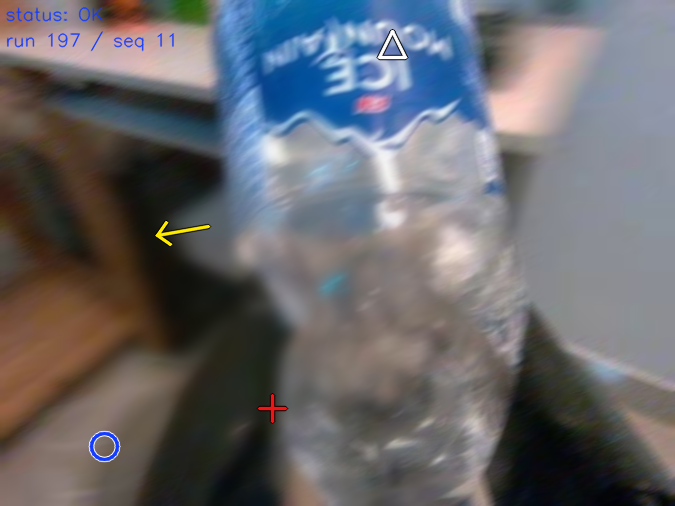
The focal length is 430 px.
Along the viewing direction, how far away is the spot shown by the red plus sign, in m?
I'd estimate 0.061 metres.
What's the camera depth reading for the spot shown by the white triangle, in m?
That's 0.064 metres.
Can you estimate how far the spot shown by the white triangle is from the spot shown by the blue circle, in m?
0.998 metres
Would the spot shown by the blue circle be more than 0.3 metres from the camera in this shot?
Yes
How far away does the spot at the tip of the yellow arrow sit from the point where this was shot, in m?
Looks like 0.857 metres.
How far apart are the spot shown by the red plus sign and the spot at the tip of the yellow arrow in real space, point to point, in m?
About 0.873 metres apart.
